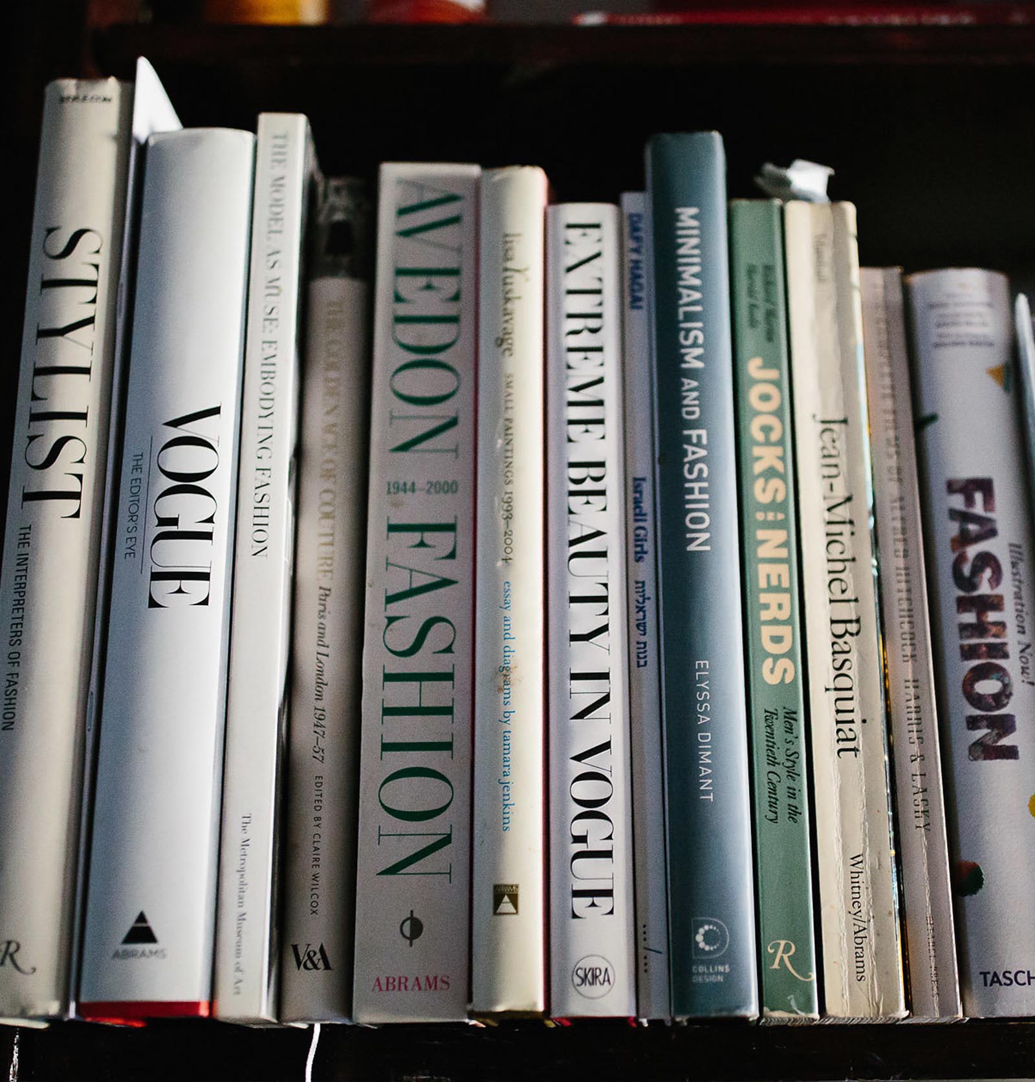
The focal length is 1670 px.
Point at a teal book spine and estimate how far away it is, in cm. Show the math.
Position in the image: (698, 587)
Edges: (686, 139), (711, 1015)
Size in the image = √((711 − 686)² + (1015 − 139)²) = 876 px
Real size ≈ 30.3 cm
Depth = focal length × real size ÷ size in the image = 1670 × 30.3 ÷ 876 = 57.8 cm
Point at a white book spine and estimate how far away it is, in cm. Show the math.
Position in the image: (142, 128)
Edges: (70, 1011), (142, 56)
Size in the image = √((142 − 70)² + (1011 − 56)²) = 958 px
Real size ≈ 34.0 cm
Depth = focal length × real size ÷ size in the image = 1670 × 34.0 ÷ 958 = 59.3 cm
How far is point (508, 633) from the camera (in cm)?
57.0
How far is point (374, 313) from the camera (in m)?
0.626
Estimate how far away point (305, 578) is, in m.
0.596
